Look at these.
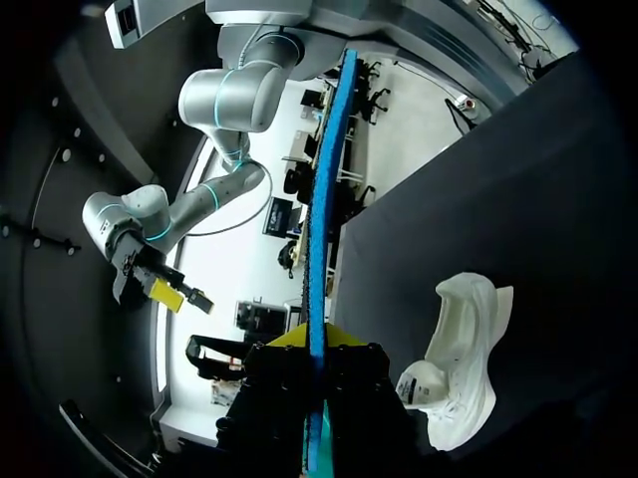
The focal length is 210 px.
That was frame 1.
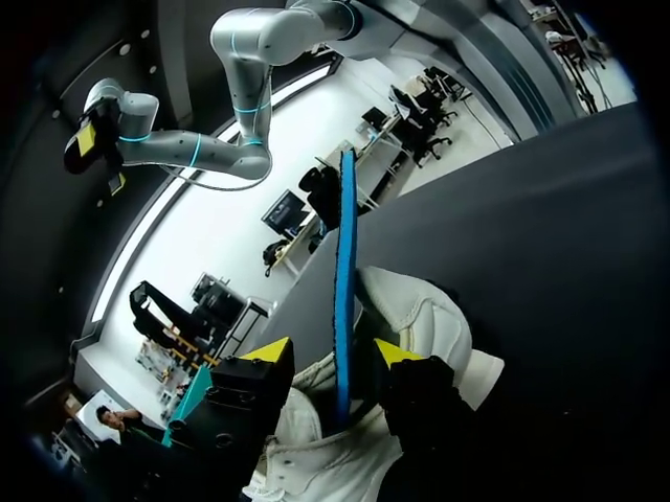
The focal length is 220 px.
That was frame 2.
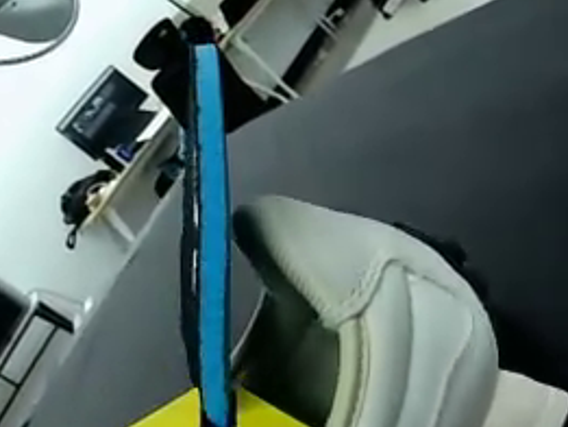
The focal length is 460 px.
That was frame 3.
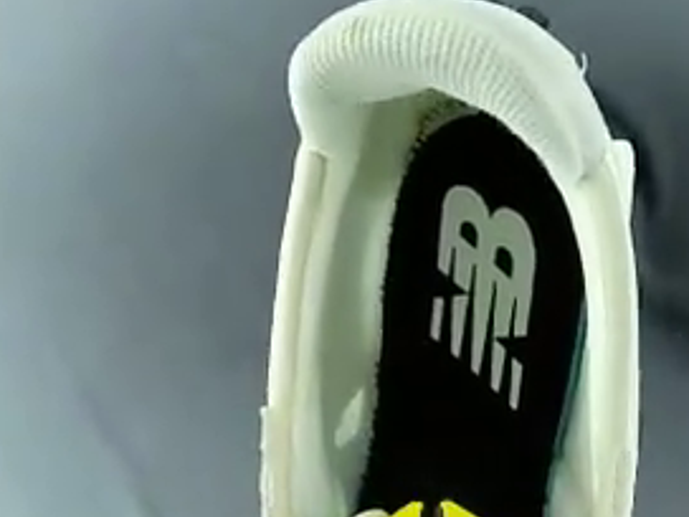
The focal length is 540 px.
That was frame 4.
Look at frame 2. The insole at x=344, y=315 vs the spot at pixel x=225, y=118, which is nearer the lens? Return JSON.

{"estimate": "insole at x=344, y=315"}

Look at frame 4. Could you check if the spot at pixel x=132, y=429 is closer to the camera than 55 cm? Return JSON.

{"estimate": true}

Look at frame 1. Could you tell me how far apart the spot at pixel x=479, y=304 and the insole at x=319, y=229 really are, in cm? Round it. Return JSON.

{"estimate_cm": 24}

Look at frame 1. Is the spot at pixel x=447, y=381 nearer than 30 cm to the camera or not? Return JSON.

{"estimate": true}

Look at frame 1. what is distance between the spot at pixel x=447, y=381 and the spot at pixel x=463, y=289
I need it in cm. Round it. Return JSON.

{"estimate_cm": 12}

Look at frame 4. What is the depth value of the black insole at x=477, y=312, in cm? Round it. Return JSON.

{"estimate_cm": 14}

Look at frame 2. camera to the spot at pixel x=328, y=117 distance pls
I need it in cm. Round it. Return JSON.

{"estimate_cm": 354}

